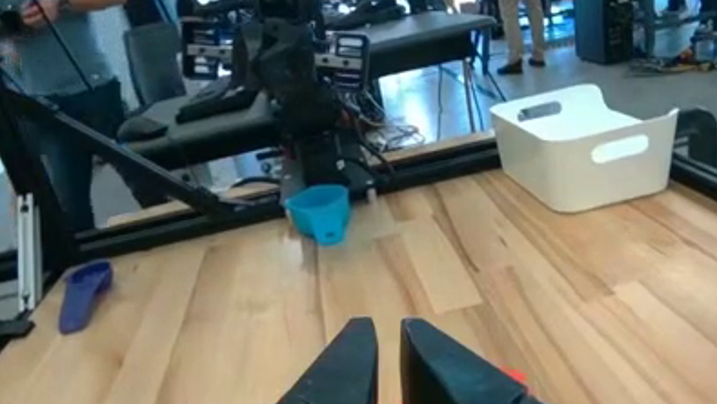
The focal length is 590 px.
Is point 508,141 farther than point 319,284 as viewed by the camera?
Yes

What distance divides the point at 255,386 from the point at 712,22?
506.7 centimetres

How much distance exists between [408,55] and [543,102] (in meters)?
0.41

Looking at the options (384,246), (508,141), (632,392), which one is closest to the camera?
(632,392)

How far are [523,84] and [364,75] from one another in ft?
13.85

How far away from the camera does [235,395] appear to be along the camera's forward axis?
1.427 ft

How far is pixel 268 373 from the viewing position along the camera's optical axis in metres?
0.45

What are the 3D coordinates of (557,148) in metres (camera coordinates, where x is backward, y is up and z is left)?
(-0.581, 0.051, -0.192)

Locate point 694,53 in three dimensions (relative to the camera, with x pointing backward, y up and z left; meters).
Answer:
(-4.400, 1.066, -2.425)

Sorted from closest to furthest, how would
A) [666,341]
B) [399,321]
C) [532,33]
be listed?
[666,341]
[399,321]
[532,33]

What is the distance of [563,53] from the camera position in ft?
17.46

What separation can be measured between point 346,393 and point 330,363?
0.01 metres

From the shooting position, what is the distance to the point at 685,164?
2.050 ft

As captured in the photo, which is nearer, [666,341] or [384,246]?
[666,341]

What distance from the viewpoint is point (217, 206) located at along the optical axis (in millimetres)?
763

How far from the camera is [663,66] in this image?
14.495 ft

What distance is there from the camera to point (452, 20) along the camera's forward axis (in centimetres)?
118.1

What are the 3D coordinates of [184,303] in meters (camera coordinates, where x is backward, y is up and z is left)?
(-0.597, -0.105, 0.180)

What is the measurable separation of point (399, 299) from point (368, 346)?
0.44 meters

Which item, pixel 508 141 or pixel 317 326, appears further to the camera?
pixel 508 141

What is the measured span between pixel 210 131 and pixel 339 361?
1.07 meters

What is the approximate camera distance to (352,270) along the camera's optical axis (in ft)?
1.95

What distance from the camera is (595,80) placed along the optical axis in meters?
4.54
